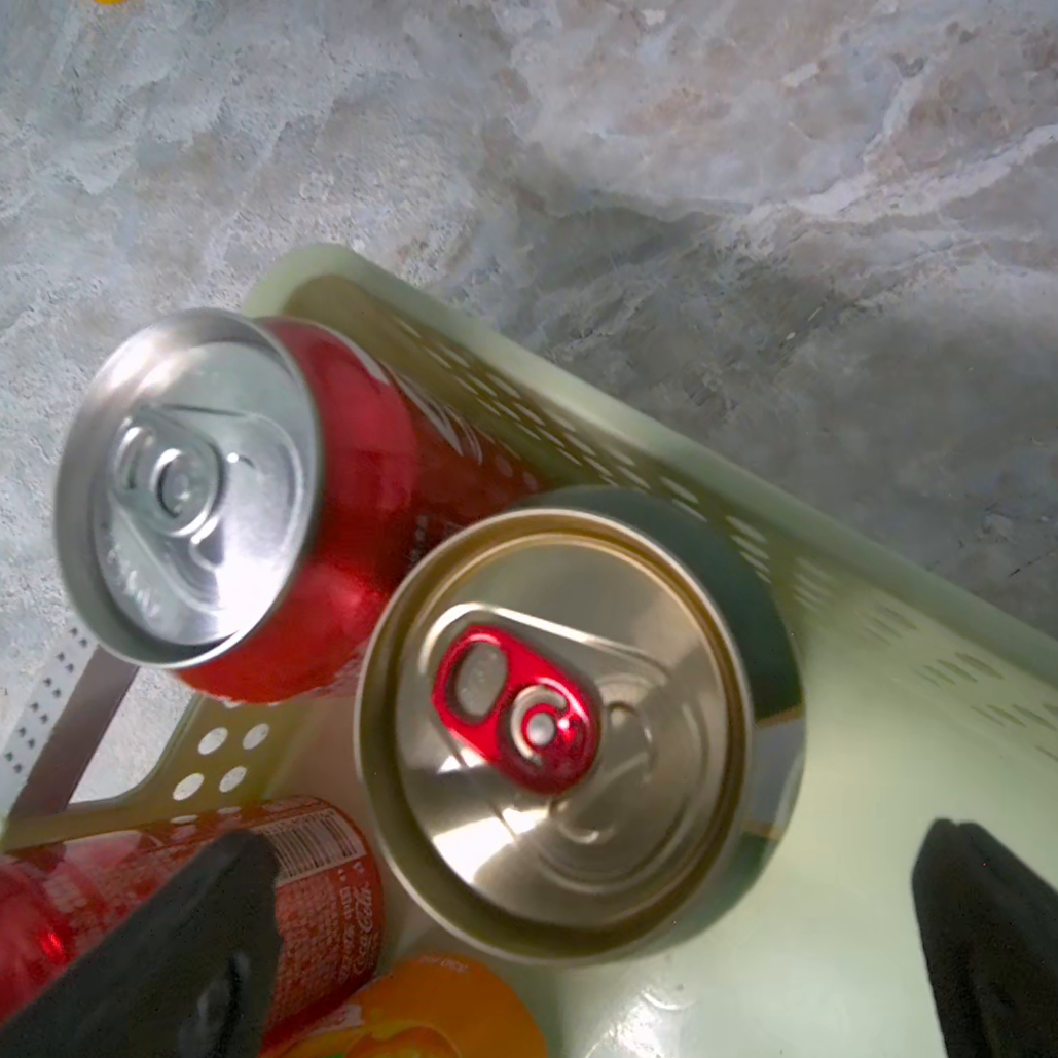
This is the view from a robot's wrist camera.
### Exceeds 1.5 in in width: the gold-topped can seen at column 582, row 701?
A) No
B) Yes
B

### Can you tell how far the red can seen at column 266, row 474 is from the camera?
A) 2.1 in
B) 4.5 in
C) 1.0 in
B

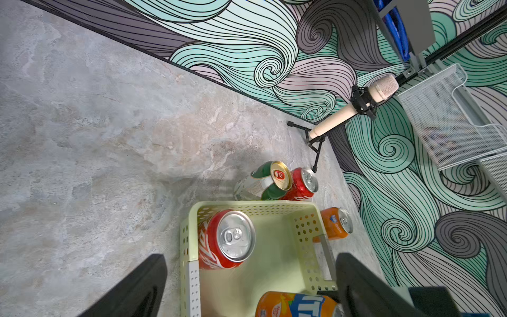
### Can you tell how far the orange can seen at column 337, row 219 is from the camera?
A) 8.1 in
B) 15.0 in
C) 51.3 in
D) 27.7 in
B

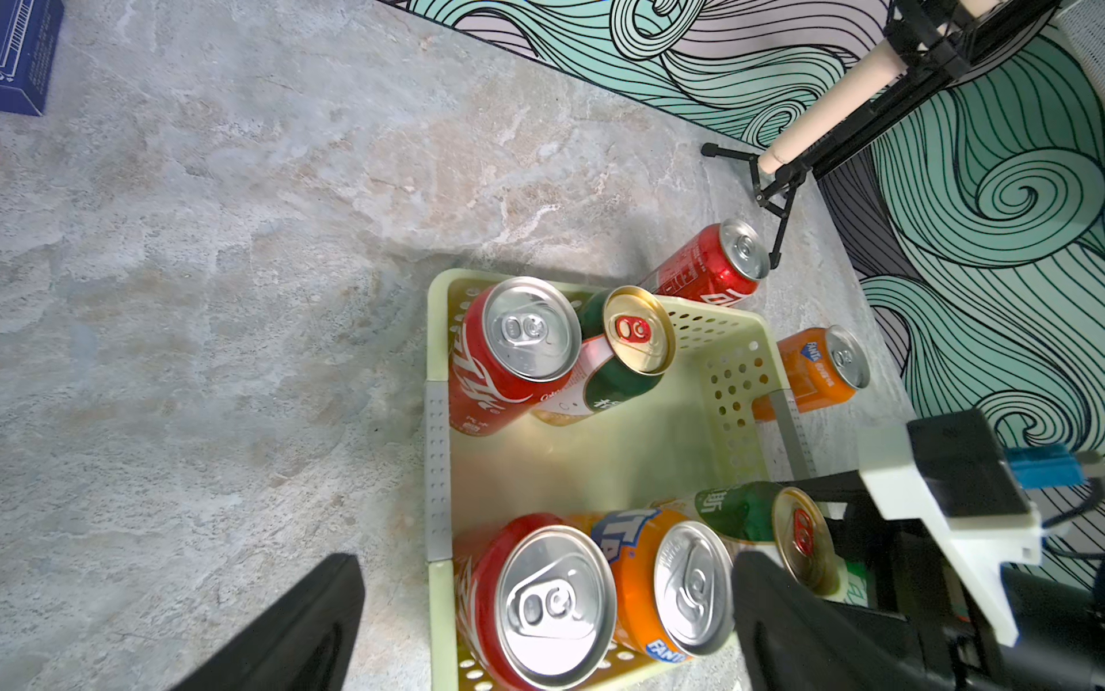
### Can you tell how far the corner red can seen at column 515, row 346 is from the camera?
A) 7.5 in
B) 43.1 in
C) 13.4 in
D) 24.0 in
A

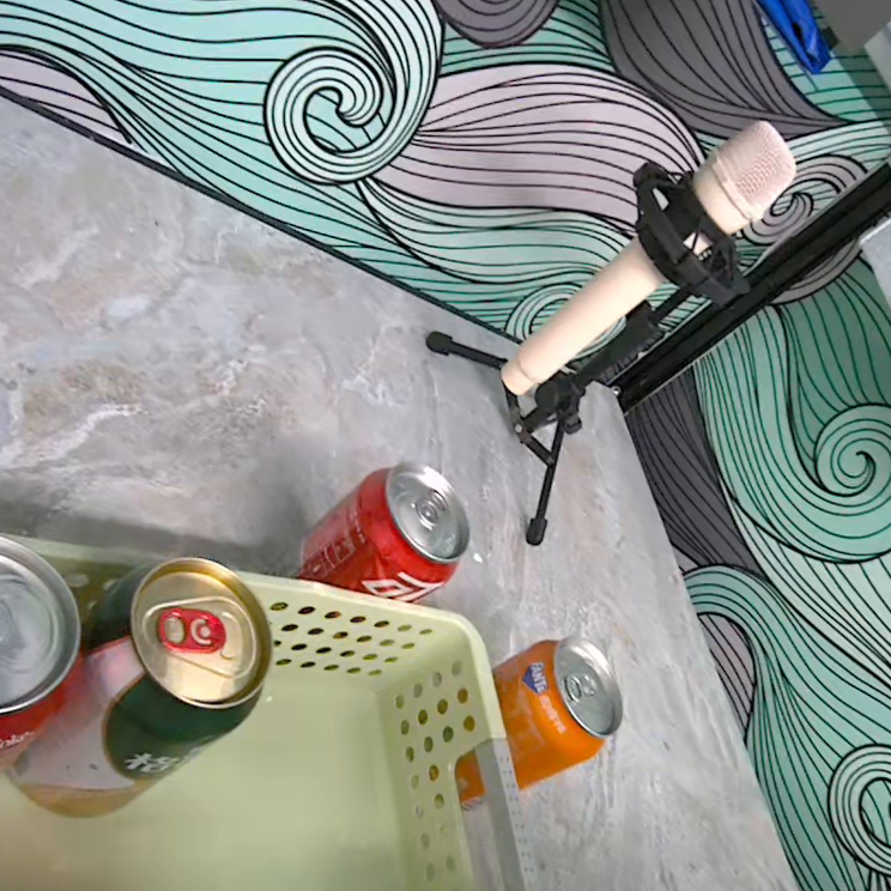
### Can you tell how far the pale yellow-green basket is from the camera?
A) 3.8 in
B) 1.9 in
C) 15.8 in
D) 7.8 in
C

